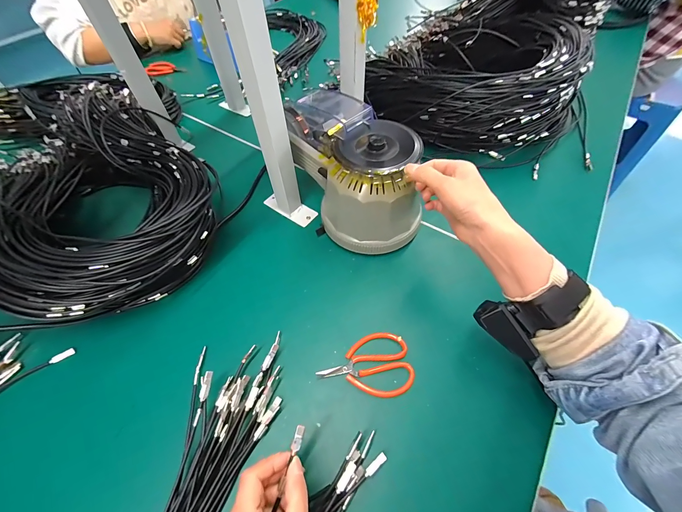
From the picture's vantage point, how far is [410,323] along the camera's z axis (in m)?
0.39

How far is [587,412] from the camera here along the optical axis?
0.27 m

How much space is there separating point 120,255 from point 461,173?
0.39 m

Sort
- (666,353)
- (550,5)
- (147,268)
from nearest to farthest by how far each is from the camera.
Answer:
1. (666,353)
2. (147,268)
3. (550,5)

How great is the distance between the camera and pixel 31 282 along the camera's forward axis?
316 millimetres

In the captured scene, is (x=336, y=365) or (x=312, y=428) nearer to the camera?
(x=312, y=428)

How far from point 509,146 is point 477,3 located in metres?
0.59

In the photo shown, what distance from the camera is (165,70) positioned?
2.686 ft

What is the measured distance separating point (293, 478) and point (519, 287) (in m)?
0.28

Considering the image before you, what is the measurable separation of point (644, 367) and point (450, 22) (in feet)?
2.97

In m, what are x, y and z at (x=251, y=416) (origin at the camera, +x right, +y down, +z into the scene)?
(-0.102, 0.181, 0.324)

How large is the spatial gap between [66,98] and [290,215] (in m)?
0.49

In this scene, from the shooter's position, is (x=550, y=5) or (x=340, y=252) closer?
(x=340, y=252)

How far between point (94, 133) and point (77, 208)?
15.1 centimetres

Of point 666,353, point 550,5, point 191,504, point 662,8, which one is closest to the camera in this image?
point 666,353

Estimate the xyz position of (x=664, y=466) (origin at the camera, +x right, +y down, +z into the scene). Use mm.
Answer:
(232, 151, 206)

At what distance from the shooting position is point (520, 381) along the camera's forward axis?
1.113ft

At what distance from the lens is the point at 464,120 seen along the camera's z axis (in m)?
0.52

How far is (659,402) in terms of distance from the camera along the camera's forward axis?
230 millimetres

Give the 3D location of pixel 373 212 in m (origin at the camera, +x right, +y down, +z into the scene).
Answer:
(0.043, -0.058, 0.381)

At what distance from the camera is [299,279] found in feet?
1.43

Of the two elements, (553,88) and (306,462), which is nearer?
(306,462)

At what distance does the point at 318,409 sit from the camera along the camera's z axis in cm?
33.8
